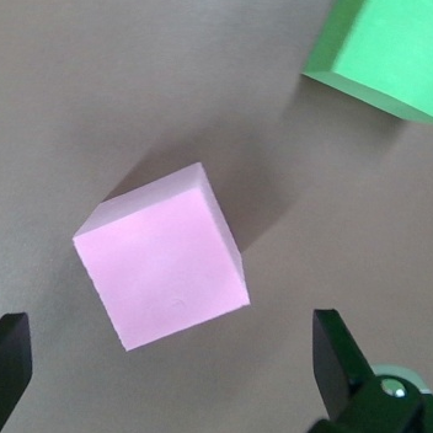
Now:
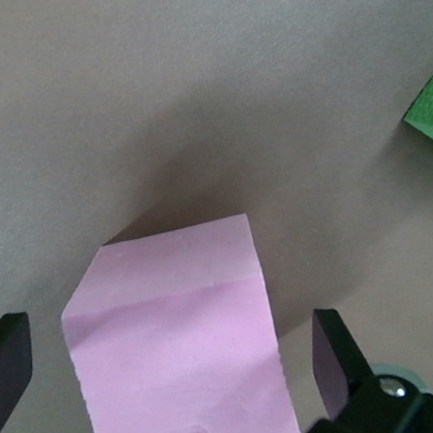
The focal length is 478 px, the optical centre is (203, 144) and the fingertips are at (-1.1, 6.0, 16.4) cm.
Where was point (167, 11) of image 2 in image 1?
[118, 25]
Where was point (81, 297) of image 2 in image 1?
[86, 227]
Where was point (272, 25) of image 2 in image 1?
[195, 23]
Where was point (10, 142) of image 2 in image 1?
[23, 138]
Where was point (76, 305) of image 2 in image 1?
[82, 231]
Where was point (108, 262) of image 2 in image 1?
[105, 208]
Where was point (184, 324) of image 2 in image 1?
[155, 230]
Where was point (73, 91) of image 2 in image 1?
[61, 94]
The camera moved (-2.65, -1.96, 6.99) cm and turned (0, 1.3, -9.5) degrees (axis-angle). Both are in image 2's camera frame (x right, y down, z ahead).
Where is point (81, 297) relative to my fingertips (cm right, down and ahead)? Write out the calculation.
Same point in image 1: (86, 227)
Lens distortion: small
Without the rotation = (86, 227) rotated by (0, -1.3, 9.5) degrees = (62, 206)
Parallax in y = 206 − 297 = -91 px
Pixels from centre = 206 − 144 = 62 px
Depth = (focal length × move down − pixels from centre × move ahead) ÷ parallax = (478 × (-1.96) − 62 × 6.99) ÷ (-91) = (-936.88 − 433.38) ÷ (-91) = -1370.26 ÷ (-91) = 15.1 cm
Right of the camera = (x − centre x) × depth ÷ focal length = (81 − 203) × 15.1 ÷ 478 = -3.9 cm
Down from the camera = (y − centre y) × depth ÷ focal length = (297 − 144) × 15.1 ÷ 478 = 4.8 cm
From the fingertips = (right, down, depth) − fingertips = (-3.9, 4.8, 15.1) − (-1.1, 6.0, 16.4) = (-2.8, -1.2, -1.3) cm
Is that point where the fingertips would close? maybe
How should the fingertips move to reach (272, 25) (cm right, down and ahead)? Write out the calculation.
Same point in image 1: (195, 23)
Lens distortion: small
Without the rotation = (195, 23) rotated by (0, -1.3, 9.5) degrees = (204, 22)
Parallax in x = 204 − 272 = -68 px
Pixels from centre = 204 − 203 = 1 px
Depth = (focal length × move right − pixels from centre × move ahead) ÷ parallax = (478 × (-2.65) − 1 × 6.99) ÷ (-68) = (-1266.7 − 6.99) ÷ (-68) = -1273.69 ÷ (-68) = 18.7 cm
Right of the camera = (x − centre x) × depth ÷ focal length = (272 − 203) × 18.7 ÷ 478 = 2.7 cm
Down from the camera = (y − centre y) × depth ÷ focal length = (25 − 144) × 18.7 ÷ 478 = -4.7 cm
From the fingertips = (right, down, depth) − fingertips = (2.7, -4.7, 18.7) − (-1.1, 6.0, 16.4) = (3.8, -10.7, 2.3) cm
Is that point where the fingertips would close? no
